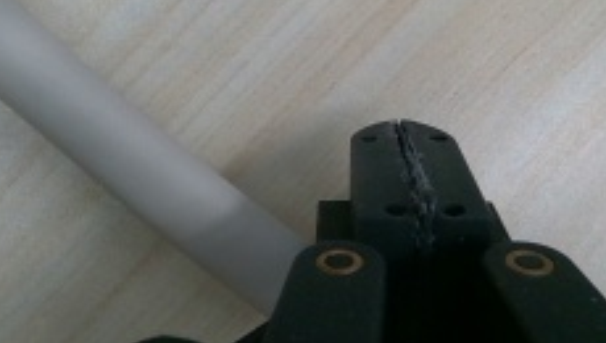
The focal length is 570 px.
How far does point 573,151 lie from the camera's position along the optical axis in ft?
0.422

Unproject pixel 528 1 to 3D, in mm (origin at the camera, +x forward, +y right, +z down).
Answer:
(129, 53, -40)

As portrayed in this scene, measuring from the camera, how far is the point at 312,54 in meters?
0.120

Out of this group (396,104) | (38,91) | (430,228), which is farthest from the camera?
(396,104)

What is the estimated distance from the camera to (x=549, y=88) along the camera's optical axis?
0.422ft

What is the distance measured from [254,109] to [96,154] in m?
0.031

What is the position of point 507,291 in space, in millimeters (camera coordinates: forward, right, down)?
(64, 23, 14)

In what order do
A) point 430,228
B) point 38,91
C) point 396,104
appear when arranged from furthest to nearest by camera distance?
1. point 396,104
2. point 38,91
3. point 430,228

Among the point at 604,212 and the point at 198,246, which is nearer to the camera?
the point at 198,246

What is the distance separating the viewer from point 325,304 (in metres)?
0.064

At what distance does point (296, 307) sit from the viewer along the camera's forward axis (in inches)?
2.51

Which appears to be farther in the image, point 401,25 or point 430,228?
point 401,25

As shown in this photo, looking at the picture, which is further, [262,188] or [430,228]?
[262,188]

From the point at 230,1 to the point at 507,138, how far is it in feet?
0.222

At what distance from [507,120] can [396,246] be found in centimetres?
6.4

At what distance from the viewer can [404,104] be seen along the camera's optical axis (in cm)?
12.2

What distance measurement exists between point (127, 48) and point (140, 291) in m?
0.047

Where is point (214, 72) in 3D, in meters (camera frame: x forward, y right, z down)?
(0.116, -0.018, -0.020)

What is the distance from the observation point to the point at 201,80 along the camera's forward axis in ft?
0.379

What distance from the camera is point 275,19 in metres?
0.119

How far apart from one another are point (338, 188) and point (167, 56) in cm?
4.3

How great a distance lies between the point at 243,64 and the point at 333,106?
0.067ft

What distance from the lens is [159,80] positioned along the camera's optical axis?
114mm
